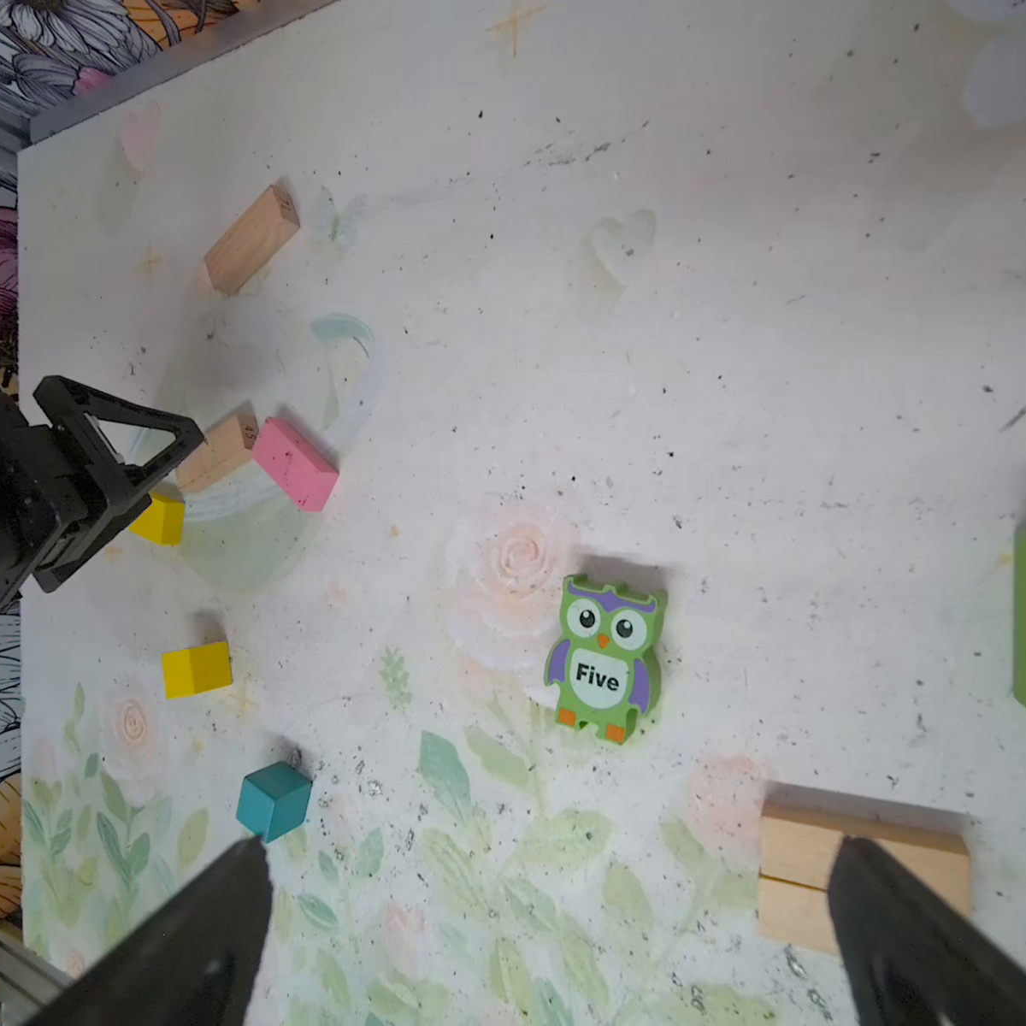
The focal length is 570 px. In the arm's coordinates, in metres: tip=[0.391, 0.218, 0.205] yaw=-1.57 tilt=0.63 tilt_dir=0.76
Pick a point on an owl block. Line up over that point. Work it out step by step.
Owl block: at (604, 660)
Where the gripper would land: (730, 651)
Gap right in the image ≈ -0.055 m
Gap up in the image ≈ -0.006 m
Image right, in the arm's axes = (cos(yaw), sin(yaw)) = (cos(-1.57), sin(-1.57)) = (0.001, -1.000)
Image up, in the arm's axes = (-sin(yaw), cos(yaw)) = (1.000, 0.001)
Move = gap right × image right + gap up × image up = -0.055 × (0.001, -1.000) + (-0.006) × (1.000, 0.001) = (-0.006, 0.055) m
Target = tip + move = (0.391, 0.218) + (-0.006, 0.055) = (0.385, 0.273) m
Distance to move = √((-0.006)² + 0.055²) = 0.055 m
Lined up already (within 0.02 m)? 0.055 ≥ 0.02, so no
